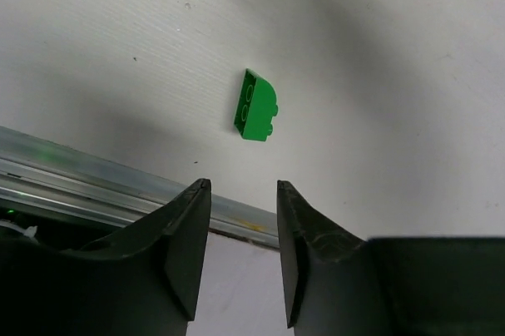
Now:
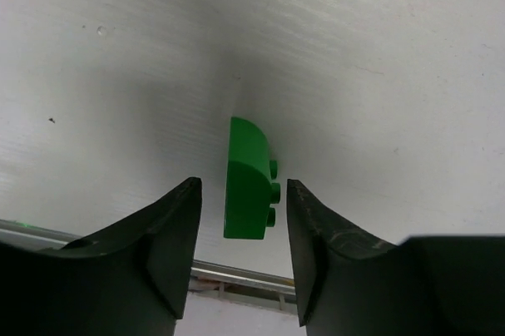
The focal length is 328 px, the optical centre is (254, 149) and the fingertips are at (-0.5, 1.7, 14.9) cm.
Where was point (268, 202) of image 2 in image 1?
[270, 115]
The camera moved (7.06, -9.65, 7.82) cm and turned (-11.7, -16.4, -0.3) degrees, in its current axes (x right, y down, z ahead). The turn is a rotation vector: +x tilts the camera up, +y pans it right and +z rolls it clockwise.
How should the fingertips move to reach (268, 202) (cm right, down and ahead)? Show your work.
Match in image 1: (270, 115)
Lens distortion: small
With the camera's turn undone = (270, 115) rotated by (11.7, 16.4, 0.3) degrees = (372, 41)
Disparity in y = 41 − 202 = -161 px
Pixels from centre = 41 − 149 = -108 px
Depth = (focal length × move down − pixels from centre × move ahead) ÷ disparity = (328 × (-9.65) − (-108) × 7.82) ÷ (-161) = (-3165.2 − (-844.56)) ÷ (-161) = -2320.64 ÷ (-161) = 14.4 cm
Right of the camera = (x − centre x) × depth ÷ focal length = (268 − 254) × 14.4 ÷ 328 = 0.6 cm
Down from the camera = (y − centre y) × depth ÷ focal length = (202 − 149) × 14.4 ÷ 328 = 2.3 cm
From the fingertips = (right, down, depth) − fingertips = (0.6, 2.3, 14.4) − (-0.5, 1.7, 14.9) = (1.1, 0.6, -0.5) cm
Between the fingers? yes
